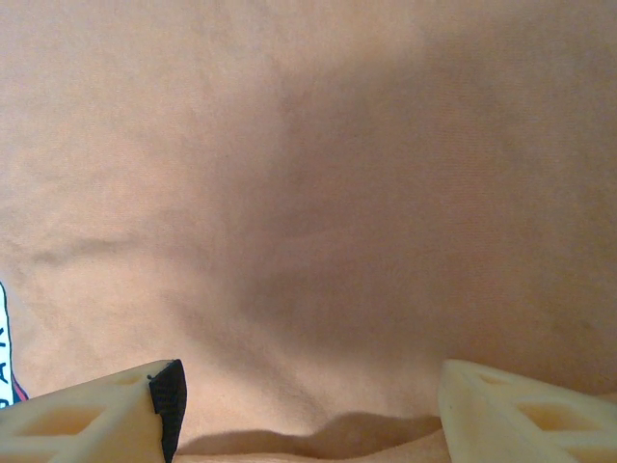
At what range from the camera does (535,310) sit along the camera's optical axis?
9.0cm

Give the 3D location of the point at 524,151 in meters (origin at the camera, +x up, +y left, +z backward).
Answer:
(0.020, -0.051, -0.089)

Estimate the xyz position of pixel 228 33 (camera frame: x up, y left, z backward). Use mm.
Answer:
(61, 24, -114)

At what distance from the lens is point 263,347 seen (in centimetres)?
11.6

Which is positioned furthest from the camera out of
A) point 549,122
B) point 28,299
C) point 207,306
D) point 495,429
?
point 28,299

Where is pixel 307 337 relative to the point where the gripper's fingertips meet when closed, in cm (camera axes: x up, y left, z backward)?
(0.6, 0.1, -1.8)

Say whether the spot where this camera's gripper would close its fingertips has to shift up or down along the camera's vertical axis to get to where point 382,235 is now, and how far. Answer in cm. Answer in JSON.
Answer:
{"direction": "up", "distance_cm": 3.5}

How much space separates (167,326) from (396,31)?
0.114m

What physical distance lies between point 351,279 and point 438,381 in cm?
3.5

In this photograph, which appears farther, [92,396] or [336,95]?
[336,95]

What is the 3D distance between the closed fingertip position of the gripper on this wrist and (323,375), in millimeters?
18

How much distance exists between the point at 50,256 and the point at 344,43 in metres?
0.133

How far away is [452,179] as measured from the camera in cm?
9.5

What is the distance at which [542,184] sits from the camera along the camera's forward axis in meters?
0.089

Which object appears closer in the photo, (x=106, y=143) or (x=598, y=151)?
(x=598, y=151)

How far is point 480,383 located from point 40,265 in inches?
6.26

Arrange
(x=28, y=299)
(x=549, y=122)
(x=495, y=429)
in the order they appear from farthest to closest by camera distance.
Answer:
(x=28, y=299)
(x=549, y=122)
(x=495, y=429)

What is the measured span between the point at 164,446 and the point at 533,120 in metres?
0.113

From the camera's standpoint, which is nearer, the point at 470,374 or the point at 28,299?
the point at 470,374

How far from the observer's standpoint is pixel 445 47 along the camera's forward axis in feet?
0.308

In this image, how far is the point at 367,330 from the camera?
0.105 m

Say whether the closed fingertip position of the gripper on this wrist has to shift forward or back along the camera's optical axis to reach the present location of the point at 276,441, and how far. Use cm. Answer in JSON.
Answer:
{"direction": "forward", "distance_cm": 2.3}

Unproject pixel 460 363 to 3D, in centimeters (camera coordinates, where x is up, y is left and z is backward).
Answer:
(-2.9, -3.5, -8.6)

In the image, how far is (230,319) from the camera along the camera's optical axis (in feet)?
0.392

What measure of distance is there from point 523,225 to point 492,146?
0.021 m

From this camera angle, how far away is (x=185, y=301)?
125mm

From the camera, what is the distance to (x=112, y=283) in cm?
13.6
